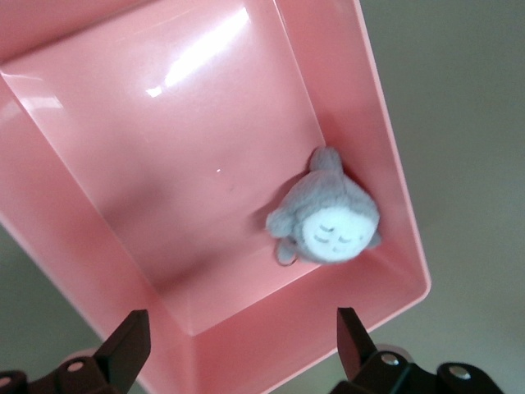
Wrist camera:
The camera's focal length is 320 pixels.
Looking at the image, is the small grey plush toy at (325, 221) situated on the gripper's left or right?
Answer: Right
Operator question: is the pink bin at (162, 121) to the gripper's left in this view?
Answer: Yes
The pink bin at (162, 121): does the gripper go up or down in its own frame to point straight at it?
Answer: Up
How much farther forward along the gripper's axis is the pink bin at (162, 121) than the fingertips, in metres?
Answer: 0.121 metres
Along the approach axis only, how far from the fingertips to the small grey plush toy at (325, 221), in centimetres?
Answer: 10.4 centimetres
